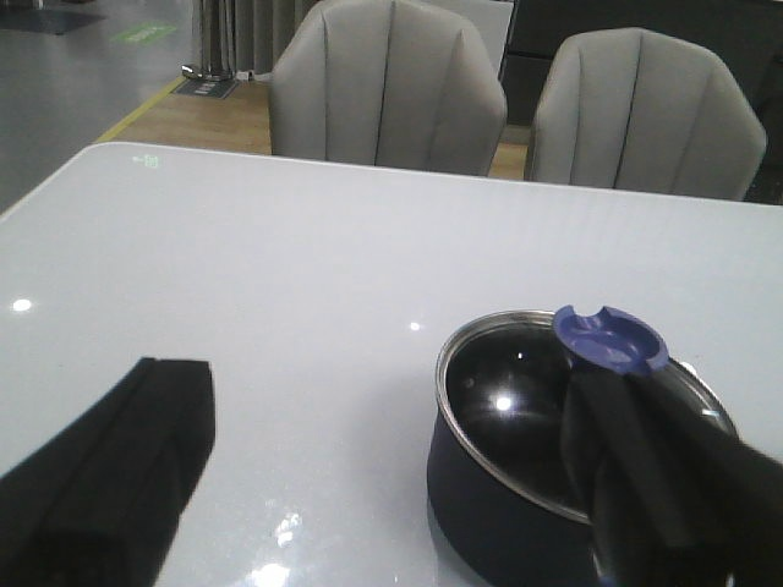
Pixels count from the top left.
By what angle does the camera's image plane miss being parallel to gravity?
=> 33°.
